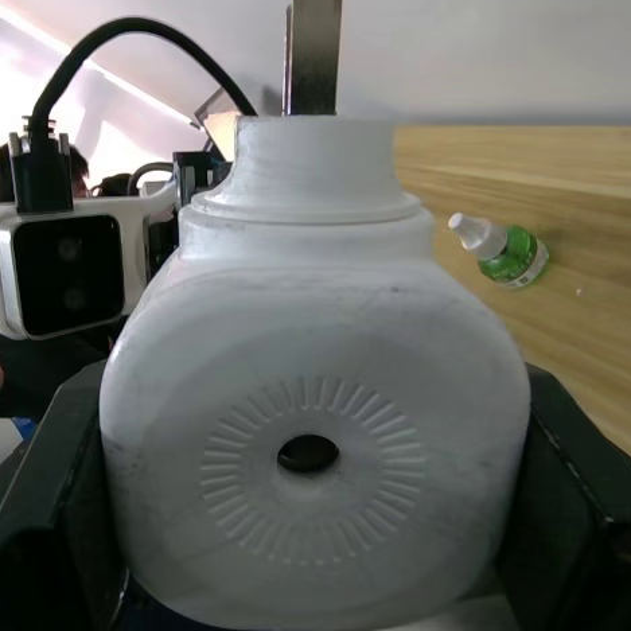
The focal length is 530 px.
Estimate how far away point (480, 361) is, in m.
0.065
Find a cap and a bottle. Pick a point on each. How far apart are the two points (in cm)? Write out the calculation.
Cap: at (485, 240), depth ≈ 39.4 cm
Bottle: at (511, 257), depth ≈ 39.7 cm
Difference across the image ≈ 2.5 cm
Depth difference = 39.7 - 39.4 = 0.3 cm
Total distance = sqrt(difference across the image^2 + depth difference^2) = sqrt(2.5^2 + 0.3^2) = 2.5 cm
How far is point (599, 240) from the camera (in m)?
0.374
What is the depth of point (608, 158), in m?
0.397
